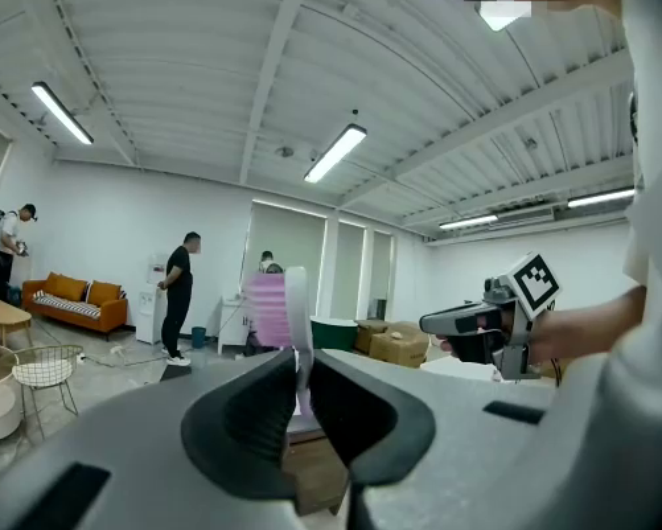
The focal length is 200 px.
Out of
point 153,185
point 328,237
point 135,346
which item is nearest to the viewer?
point 135,346

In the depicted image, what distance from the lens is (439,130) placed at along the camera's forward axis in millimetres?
1709

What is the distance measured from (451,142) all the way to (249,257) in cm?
316.6

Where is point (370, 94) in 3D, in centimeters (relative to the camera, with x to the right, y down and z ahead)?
(39.1, -143.9, 138.8)

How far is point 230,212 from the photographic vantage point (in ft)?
9.65

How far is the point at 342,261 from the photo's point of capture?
406.0 centimetres

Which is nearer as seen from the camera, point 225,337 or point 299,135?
point 299,135

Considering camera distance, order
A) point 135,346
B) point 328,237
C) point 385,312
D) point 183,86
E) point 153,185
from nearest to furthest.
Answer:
point 183,86 < point 135,346 < point 153,185 < point 328,237 < point 385,312

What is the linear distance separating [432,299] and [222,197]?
5.41m

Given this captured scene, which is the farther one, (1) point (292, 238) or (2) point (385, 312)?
(2) point (385, 312)

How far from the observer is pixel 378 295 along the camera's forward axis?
15.001 feet

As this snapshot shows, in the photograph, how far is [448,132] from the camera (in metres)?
1.71

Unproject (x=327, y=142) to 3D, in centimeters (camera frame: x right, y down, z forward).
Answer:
(-1.0, -141.9, 208.4)

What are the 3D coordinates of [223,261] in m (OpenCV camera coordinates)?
(-1.687, -0.053, 2.867)

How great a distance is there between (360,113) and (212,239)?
268.1 cm

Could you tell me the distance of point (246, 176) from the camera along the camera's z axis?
8.613ft

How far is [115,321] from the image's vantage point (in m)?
1.72

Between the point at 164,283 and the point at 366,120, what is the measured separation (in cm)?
280.2

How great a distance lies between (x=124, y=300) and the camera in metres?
1.96

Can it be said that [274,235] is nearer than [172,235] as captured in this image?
No

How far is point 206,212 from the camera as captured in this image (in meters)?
2.73

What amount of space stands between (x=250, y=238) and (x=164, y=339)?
2.00 metres

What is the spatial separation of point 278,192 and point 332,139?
4.633 feet
